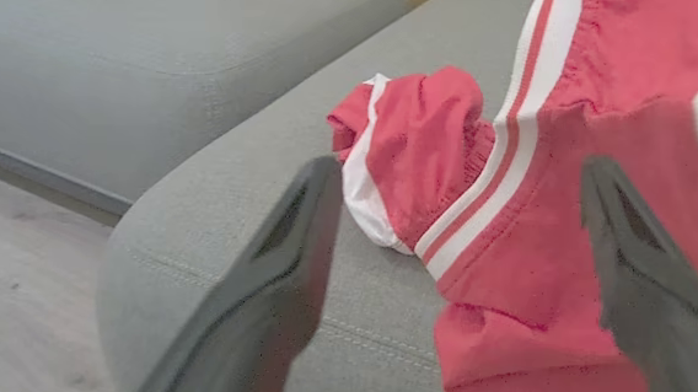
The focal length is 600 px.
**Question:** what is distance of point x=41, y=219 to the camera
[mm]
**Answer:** The depth is 1178 mm.

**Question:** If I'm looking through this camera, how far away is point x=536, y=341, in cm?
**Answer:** 19.0 cm.

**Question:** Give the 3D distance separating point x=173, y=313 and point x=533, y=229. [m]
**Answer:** 0.413 m

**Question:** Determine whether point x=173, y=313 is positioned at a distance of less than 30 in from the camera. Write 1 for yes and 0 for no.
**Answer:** 1

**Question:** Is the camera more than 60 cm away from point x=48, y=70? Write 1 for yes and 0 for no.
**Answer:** 1

